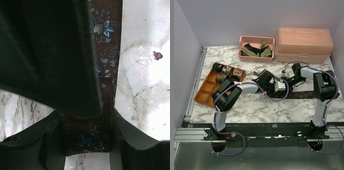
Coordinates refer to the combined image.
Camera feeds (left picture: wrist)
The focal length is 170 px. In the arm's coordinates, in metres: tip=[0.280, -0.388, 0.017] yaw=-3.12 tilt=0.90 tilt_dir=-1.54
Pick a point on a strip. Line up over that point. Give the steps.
Strip: at (107, 46)
Going straight down, the gripper lands at: (87, 109)
Offset right in the picture ≈ 0.017 m
Offset up in the picture ≈ 0.054 m
Picture right, in the arm's axes = (cos(yaw), sin(yaw)) = (cos(-3.12), sin(-3.12)) = (-1.000, -0.022)
Picture up, in the arm's axes = (-sin(yaw), cos(yaw)) = (0.022, -1.000)
Move = offset right × picture right + offset up × picture up = 0.017 × (-1.000, -0.022) + 0.054 × (0.022, -1.000) = (-0.016, -0.054) m
Target = tip + move = (0.280, -0.388) + (-0.016, -0.054) = (0.264, -0.442) m
Distance to move = √((-0.016)² + (-0.054)²) = 0.056 m
Lined up before the move (within 0.02 m)? 0.056 ≥ 0.02, so no
